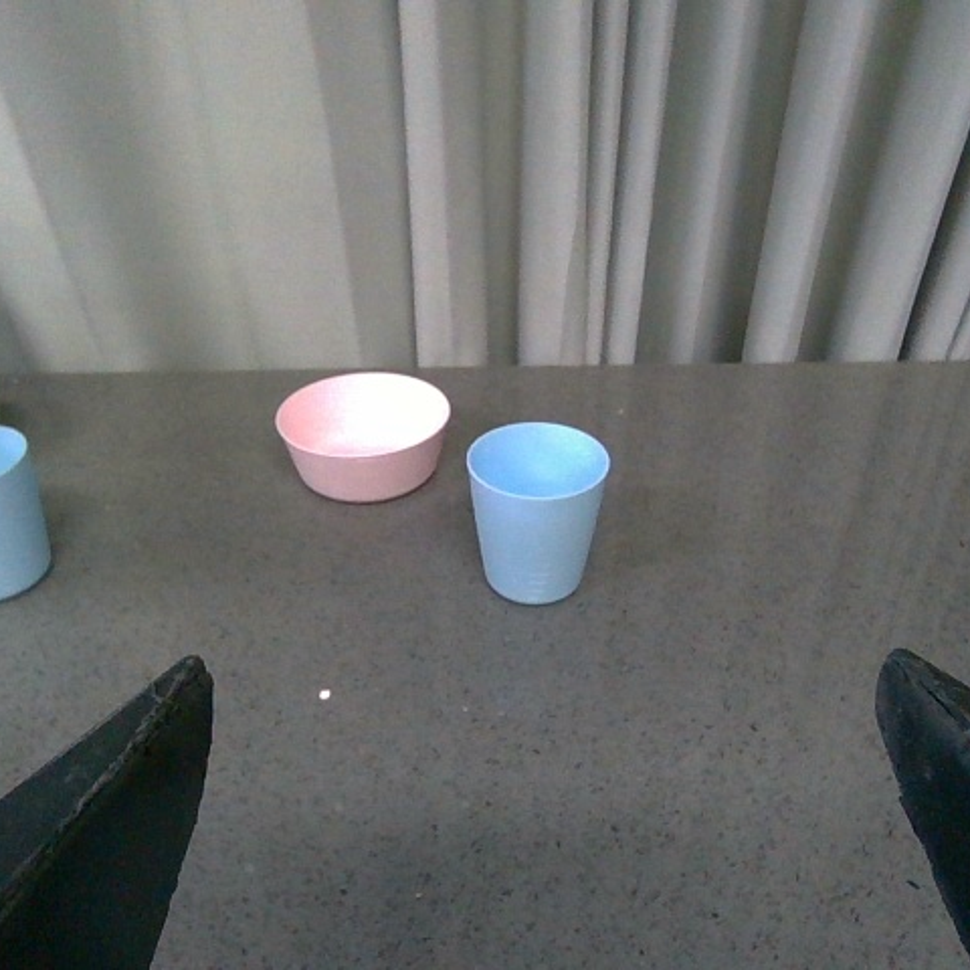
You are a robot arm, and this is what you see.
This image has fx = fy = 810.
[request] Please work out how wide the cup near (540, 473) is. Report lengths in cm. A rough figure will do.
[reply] 6
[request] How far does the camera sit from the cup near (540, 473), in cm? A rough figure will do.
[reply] 47
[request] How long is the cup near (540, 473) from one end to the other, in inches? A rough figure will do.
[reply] 4
